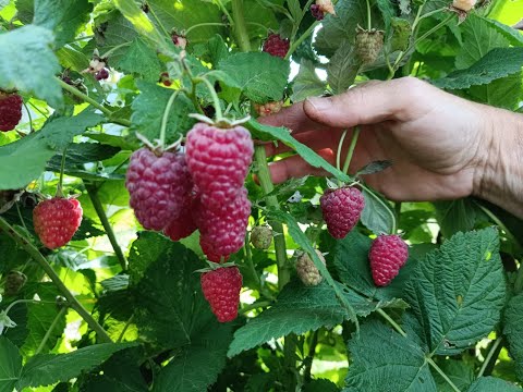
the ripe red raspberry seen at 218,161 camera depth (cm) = 39
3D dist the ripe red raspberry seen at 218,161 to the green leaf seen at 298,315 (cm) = 13
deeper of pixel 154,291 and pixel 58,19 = pixel 154,291
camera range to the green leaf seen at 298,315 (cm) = 50
